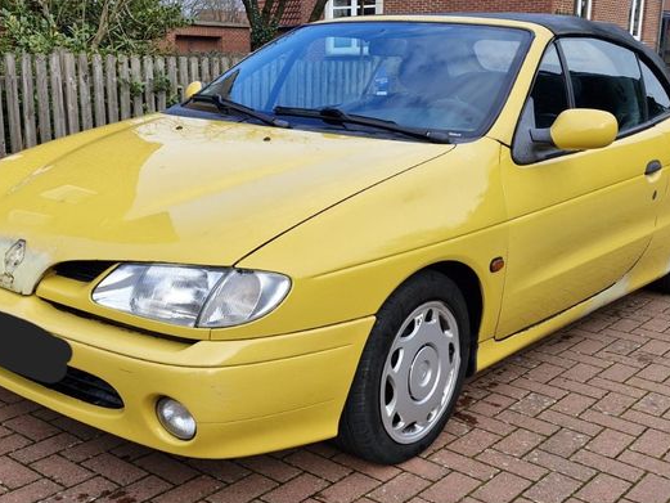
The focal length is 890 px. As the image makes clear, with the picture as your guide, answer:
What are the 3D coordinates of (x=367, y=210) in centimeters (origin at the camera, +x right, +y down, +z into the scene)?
(11, -14, 299)

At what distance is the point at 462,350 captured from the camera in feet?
11.5

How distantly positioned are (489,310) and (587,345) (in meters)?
1.43

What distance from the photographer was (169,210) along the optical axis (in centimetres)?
296

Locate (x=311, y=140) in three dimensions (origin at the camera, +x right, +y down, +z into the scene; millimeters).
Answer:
(-92, -435, 3549)

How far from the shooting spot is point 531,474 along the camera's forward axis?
3.32m

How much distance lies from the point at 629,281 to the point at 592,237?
80 cm

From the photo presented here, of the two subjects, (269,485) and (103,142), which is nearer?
(269,485)

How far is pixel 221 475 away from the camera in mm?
3195

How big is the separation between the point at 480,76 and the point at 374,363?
4.88 feet

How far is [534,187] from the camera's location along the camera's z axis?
3699mm

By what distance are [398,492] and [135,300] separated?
1.17 metres

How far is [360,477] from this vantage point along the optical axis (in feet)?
10.6

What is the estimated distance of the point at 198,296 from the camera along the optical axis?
8.80ft

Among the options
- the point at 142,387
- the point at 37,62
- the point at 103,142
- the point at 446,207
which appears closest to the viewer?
the point at 142,387

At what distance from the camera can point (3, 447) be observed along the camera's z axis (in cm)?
331

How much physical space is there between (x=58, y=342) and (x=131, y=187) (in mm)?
651

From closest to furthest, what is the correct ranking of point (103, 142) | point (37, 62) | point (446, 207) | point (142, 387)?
point (142, 387) → point (446, 207) → point (103, 142) → point (37, 62)

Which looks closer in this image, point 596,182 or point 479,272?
point 479,272

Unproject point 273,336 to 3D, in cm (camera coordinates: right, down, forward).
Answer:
(-19, 26, 270)

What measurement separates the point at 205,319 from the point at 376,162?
953 mm

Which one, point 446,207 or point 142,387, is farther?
point 446,207

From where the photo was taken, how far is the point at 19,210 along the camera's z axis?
10.3ft
